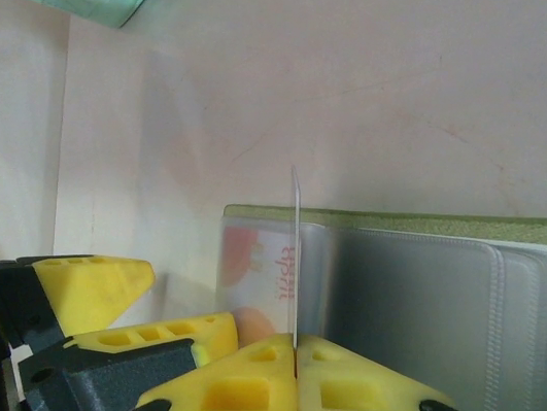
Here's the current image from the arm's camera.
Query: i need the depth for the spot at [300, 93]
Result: 16.4 cm
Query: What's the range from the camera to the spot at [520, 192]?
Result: 9.4 cm
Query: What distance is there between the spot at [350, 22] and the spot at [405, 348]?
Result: 11.1 cm
